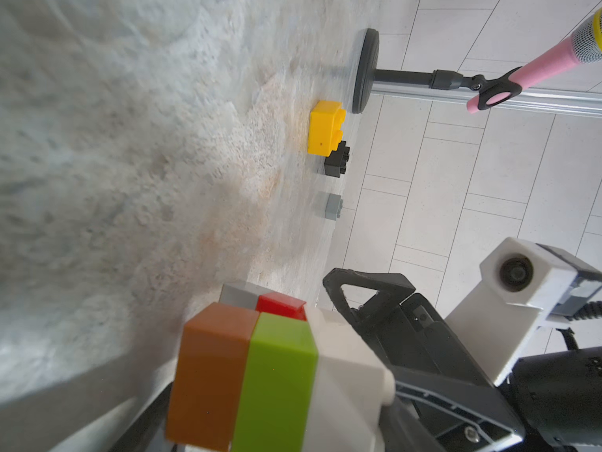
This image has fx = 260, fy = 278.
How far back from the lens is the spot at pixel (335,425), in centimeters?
7 cm
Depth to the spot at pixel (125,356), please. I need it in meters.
0.07 m
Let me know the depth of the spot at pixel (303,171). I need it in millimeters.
215 mm
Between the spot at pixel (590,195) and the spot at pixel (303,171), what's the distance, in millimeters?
811 mm
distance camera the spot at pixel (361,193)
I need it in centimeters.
76 cm
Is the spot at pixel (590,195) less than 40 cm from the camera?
No
